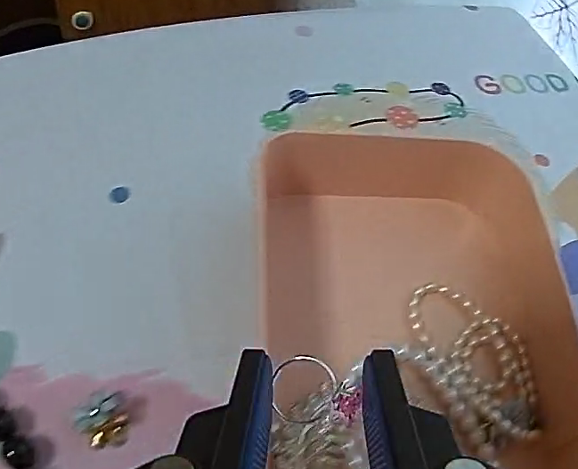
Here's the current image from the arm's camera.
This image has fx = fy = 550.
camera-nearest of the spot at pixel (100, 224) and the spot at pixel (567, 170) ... the spot at pixel (100, 224)
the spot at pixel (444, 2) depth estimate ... 47.0 centimetres
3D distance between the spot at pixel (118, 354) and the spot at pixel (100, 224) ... 7.1 centimetres
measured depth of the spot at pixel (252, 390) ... 10.4 centimetres
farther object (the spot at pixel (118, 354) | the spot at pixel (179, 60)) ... the spot at pixel (179, 60)
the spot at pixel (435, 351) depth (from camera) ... 23.4 centimetres
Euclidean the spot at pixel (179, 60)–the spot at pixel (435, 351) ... 24.1 centimetres
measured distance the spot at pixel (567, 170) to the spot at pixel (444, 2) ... 23.9 centimetres
